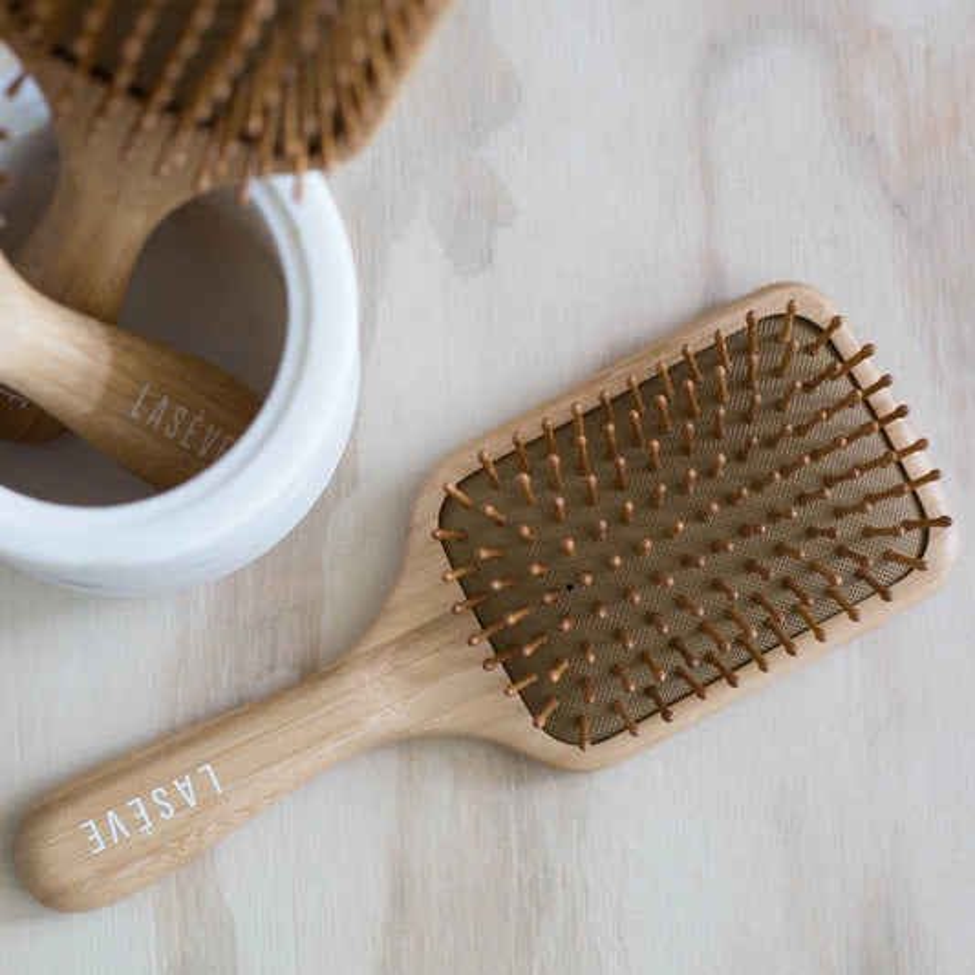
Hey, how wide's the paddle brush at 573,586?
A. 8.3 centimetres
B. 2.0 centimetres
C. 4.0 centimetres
A
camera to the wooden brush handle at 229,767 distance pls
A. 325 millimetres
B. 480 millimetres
B
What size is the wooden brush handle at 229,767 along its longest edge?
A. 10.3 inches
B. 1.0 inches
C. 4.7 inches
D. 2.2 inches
C
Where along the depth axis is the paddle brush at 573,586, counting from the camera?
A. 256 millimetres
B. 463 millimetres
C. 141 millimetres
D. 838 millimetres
B
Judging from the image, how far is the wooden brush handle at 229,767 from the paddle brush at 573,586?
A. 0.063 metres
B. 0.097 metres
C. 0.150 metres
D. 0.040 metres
B
